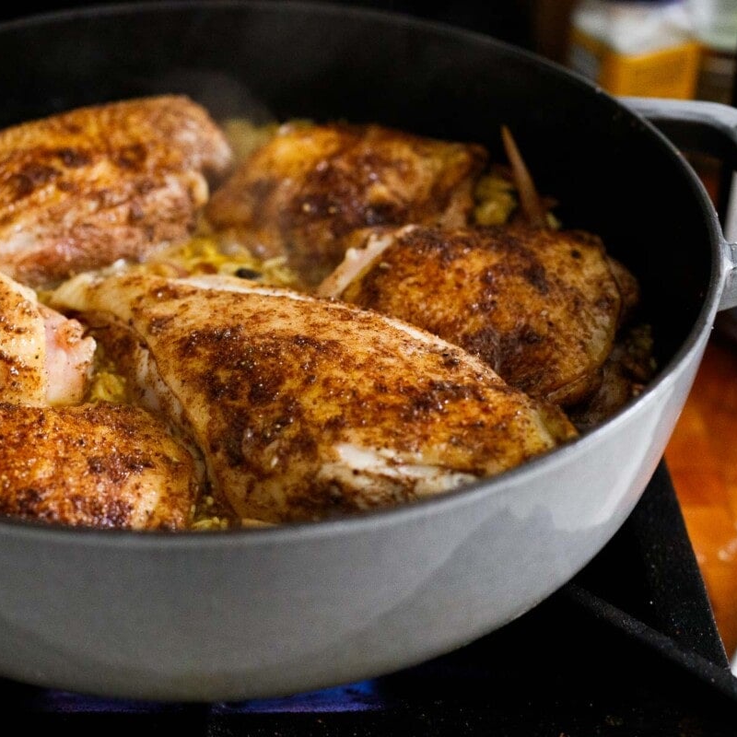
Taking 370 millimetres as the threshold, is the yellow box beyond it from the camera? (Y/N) Y
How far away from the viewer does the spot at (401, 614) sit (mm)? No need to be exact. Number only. 410
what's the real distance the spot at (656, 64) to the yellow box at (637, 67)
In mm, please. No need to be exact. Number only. 10
